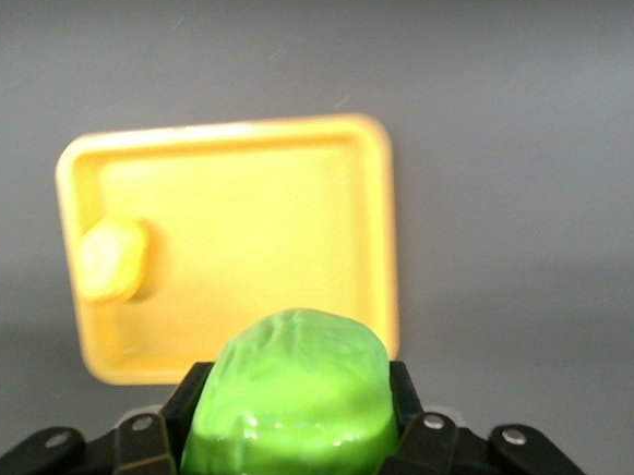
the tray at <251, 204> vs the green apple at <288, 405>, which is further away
tray
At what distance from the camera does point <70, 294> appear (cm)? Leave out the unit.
46.6
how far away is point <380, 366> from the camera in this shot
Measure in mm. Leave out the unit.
146
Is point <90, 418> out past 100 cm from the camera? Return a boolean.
false
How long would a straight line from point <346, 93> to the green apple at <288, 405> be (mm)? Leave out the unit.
353
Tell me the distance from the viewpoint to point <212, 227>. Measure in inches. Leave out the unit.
17.5
